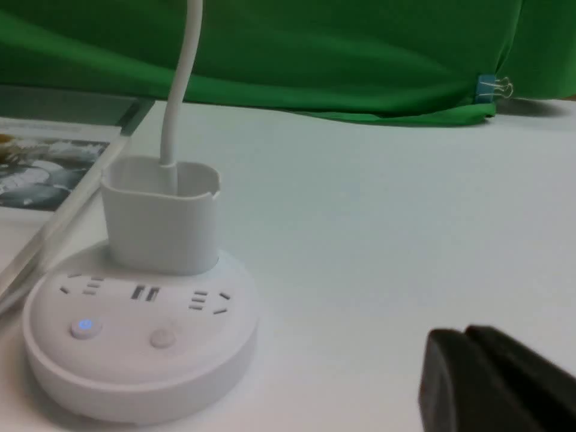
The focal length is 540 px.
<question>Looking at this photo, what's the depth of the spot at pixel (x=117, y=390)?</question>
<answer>260 mm</answer>
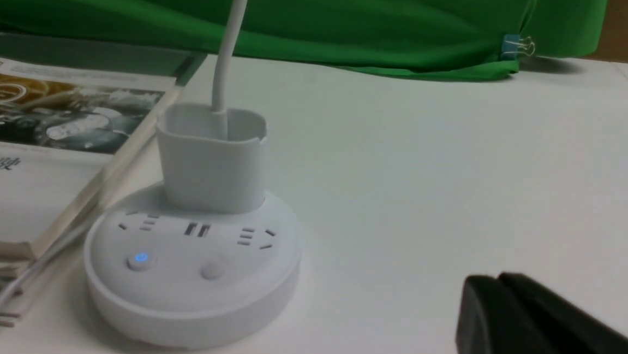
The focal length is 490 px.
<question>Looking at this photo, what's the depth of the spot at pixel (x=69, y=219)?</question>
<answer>316 mm</answer>
